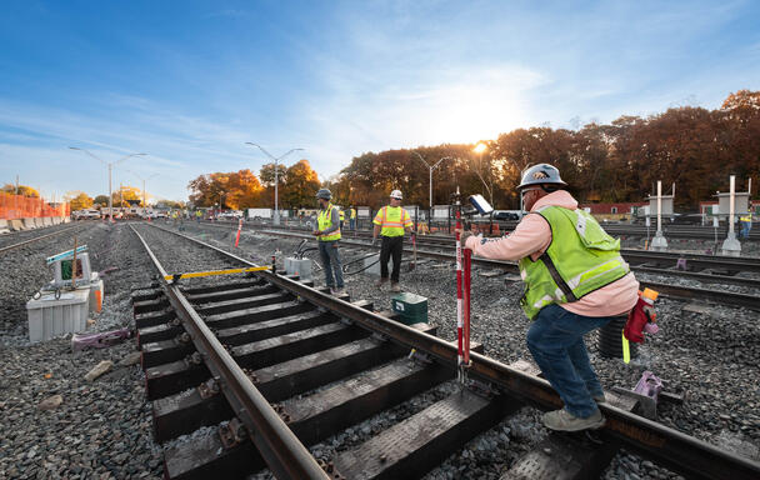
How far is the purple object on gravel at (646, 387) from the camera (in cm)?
290.4
